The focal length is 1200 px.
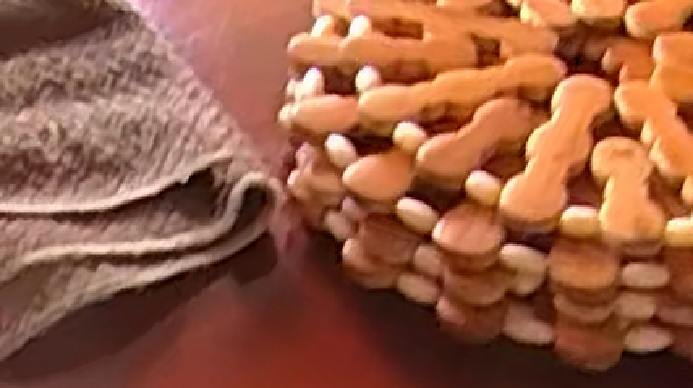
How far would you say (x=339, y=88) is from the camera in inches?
14.60

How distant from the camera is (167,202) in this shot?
0.35 meters

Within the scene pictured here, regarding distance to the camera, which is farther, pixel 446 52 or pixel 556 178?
pixel 446 52

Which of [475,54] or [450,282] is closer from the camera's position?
[450,282]

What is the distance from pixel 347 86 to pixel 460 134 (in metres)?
0.04

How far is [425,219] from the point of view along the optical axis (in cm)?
33.3

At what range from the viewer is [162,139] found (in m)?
0.36

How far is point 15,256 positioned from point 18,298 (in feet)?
0.04

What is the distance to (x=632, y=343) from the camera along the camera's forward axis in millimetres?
322

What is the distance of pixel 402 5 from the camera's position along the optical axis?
389 mm

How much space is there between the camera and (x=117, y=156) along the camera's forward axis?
364mm

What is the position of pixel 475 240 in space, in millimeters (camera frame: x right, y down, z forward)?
(35, 12, 327)

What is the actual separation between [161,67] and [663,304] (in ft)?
0.58

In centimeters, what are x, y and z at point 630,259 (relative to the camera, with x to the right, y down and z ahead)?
(7.4, 1.7, 32.0)

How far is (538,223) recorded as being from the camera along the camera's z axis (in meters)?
0.33

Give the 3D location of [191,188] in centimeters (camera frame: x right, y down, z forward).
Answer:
(-4.5, -0.2, 35.1)

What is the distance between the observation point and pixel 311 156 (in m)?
0.35

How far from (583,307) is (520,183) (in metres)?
0.04

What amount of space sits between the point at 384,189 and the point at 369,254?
0.02 metres

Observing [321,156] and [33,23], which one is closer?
[321,156]

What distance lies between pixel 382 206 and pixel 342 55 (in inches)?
2.35
